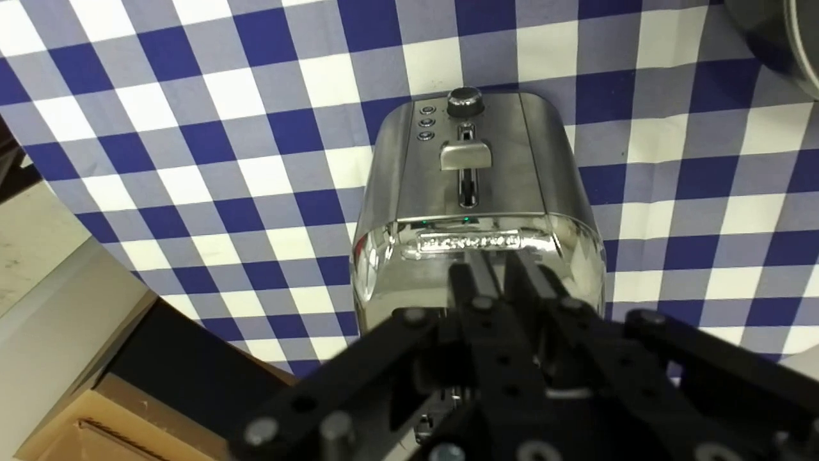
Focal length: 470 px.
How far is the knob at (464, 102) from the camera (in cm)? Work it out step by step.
Actual size ~ 2.5 cm
Opposite edges: (447, 102), (483, 102)
Size in the image = 483 - 447 = 36 px
Distance from the camera = focal length * actual size / size in the image = 470 * 2.5 / 36 = 32.6 cm
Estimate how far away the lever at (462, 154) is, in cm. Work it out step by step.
Actual size ~ 2.7 cm
Opposite edges: (440, 156), (490, 153)
Size in the image = sqrt((490 - 440)**2 + (156 - 153)**2) = 50 px
Distance from the camera = focal length * actual size / size in the image = 470 * 2.7 / 50 = 25.4 cm
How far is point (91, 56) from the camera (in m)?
0.399
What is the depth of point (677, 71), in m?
0.349
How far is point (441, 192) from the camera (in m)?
0.270
